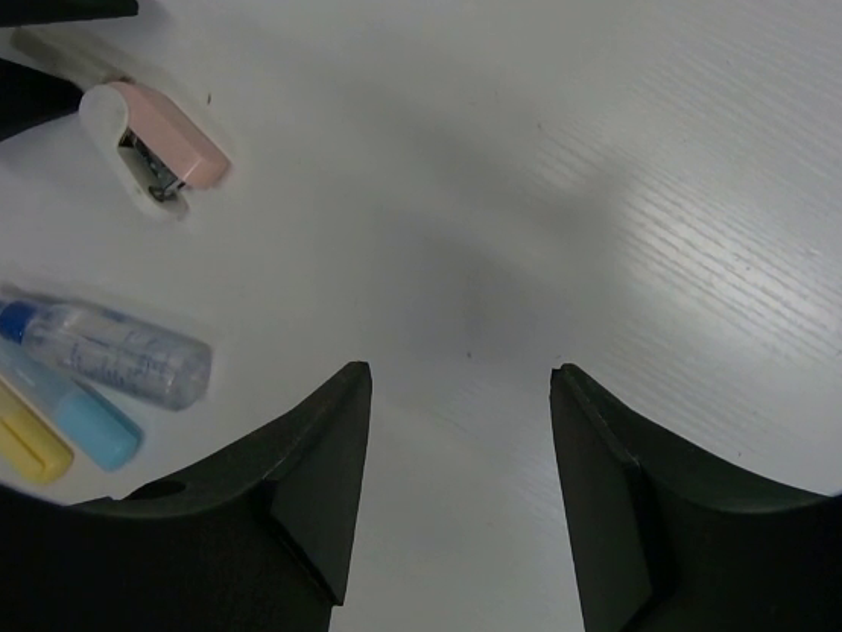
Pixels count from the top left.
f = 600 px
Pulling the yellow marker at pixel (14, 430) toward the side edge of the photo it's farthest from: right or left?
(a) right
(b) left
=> a
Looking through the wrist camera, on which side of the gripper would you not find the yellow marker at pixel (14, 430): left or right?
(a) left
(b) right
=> b
